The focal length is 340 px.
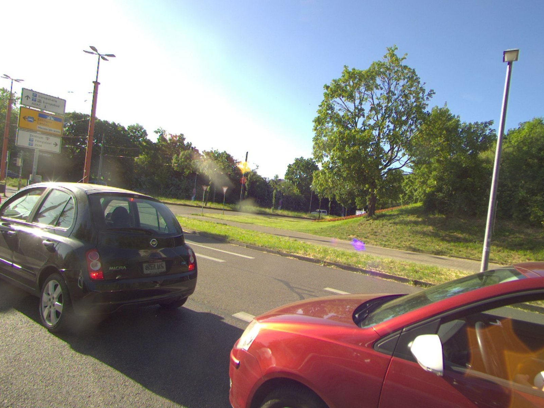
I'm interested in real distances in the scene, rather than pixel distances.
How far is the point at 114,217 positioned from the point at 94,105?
1181 inches

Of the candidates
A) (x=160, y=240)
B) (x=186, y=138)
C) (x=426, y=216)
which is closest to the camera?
(x=160, y=240)

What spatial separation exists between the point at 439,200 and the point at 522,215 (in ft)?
15.5

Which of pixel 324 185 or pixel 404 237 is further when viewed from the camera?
pixel 324 185

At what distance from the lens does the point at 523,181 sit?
17.9 meters

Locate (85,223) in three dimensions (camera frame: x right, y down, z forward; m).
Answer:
(-1.95, 0.20, 3.61)

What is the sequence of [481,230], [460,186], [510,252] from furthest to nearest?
[460,186] > [481,230] > [510,252]

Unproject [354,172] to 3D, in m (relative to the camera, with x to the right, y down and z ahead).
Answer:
(5.18, -1.87, 20.87)

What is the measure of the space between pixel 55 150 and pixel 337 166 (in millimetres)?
17539

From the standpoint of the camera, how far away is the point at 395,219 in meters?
22.3

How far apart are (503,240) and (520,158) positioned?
5.47 metres

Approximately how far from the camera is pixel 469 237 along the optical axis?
55.5 ft

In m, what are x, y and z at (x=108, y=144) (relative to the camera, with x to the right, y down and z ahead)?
(-30.42, -10.63, 64.23)

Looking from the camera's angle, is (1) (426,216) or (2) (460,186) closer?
(2) (460,186)

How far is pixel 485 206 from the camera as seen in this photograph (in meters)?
18.8

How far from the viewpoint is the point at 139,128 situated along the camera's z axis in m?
75.8

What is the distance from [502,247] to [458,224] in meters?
3.51

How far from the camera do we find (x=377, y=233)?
67.3 feet

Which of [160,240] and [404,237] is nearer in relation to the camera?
[160,240]

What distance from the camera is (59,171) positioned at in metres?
67.4

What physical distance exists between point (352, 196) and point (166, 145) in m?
49.1

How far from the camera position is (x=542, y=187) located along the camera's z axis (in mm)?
17062

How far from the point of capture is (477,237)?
16.8 metres
